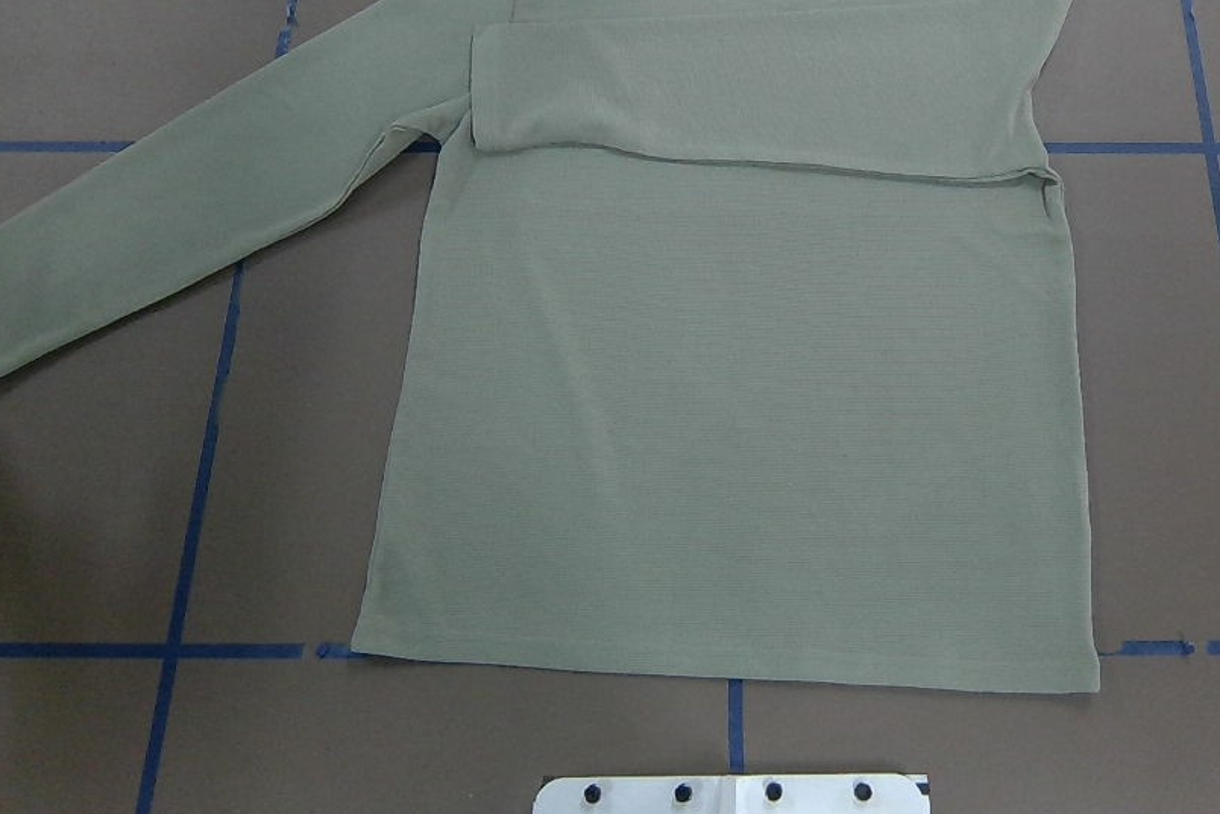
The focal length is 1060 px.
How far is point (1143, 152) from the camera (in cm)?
90.1
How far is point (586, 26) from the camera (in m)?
0.94
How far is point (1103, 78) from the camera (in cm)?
93.0
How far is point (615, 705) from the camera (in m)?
0.74
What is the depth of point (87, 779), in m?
0.72
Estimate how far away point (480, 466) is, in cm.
80.0
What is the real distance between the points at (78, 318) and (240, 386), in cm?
14.2
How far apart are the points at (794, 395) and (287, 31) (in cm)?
55.2
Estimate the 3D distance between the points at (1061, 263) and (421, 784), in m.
0.61
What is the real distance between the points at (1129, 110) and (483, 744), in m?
0.72
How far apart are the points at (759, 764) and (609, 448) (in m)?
0.25
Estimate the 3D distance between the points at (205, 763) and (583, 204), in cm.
48.1
